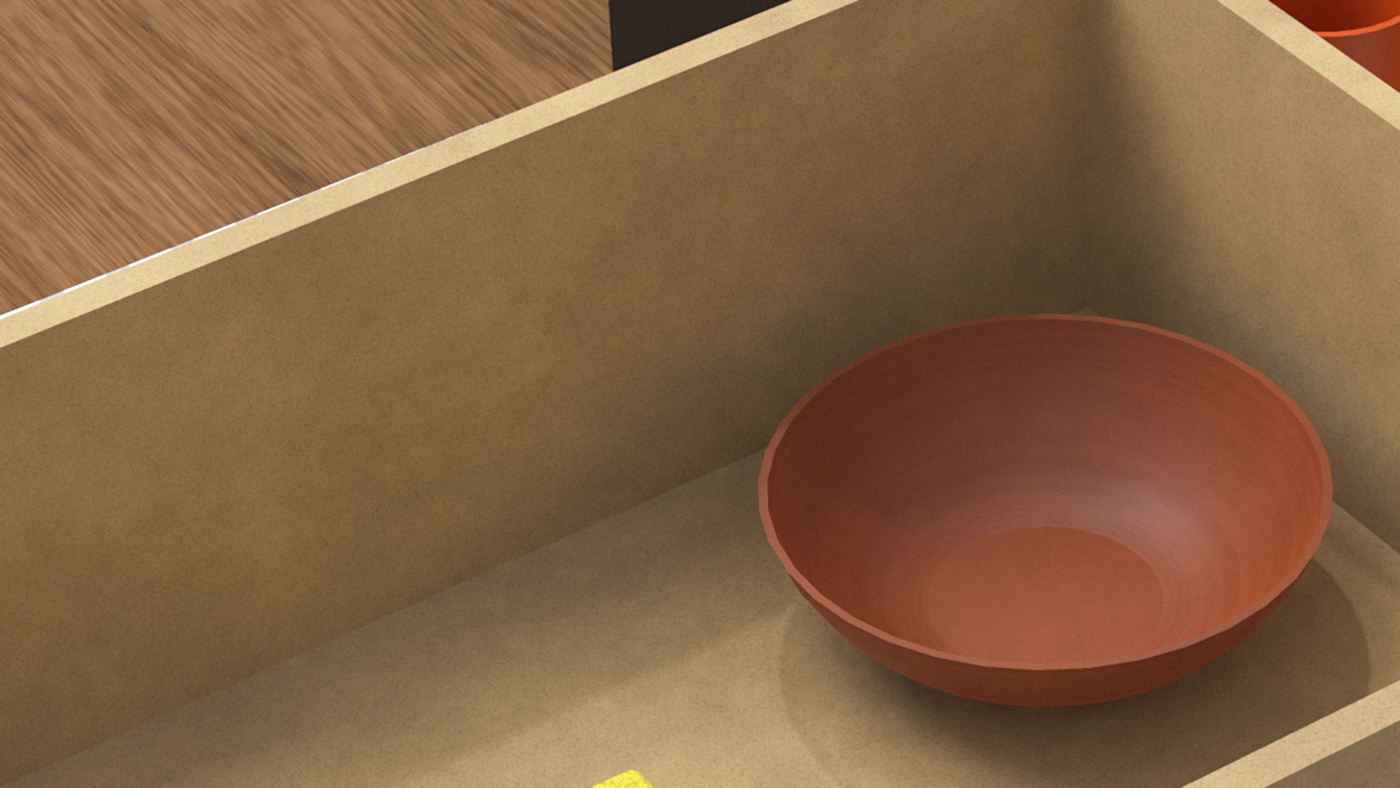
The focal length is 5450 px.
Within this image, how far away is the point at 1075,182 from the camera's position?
190.4 centimetres

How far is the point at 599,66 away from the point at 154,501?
69.27 inches

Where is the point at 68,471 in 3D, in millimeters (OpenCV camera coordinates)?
(-198, 24, 1708)

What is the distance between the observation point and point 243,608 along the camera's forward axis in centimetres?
178.1

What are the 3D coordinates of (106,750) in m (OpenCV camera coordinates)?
(-0.193, 0.116, 1.771)

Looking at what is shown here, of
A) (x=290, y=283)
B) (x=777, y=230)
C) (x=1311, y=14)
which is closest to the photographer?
(x=290, y=283)

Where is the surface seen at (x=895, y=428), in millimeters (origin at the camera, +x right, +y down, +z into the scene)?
(66, 12, 1840)

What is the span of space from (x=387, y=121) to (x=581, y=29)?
0.508 ft

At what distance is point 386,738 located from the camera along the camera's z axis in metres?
1.77

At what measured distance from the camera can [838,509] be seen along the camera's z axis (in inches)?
71.53

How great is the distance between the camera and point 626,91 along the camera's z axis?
5.786 feet

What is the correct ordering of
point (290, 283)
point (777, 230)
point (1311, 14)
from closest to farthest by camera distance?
point (290, 283) → point (777, 230) → point (1311, 14)

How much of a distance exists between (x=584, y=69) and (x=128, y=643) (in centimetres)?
174.0

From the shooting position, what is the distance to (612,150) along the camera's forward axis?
1.77m

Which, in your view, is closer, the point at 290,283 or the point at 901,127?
the point at 290,283

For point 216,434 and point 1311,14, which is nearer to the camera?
point 216,434

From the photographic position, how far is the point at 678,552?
1.84m

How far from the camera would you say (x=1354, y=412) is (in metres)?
1.81

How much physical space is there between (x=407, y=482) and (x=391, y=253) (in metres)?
0.09

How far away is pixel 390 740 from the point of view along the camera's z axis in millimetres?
1769

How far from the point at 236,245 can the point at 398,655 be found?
171mm

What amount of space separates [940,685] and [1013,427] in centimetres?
14.8

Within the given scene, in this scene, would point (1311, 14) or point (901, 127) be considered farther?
point (1311, 14)
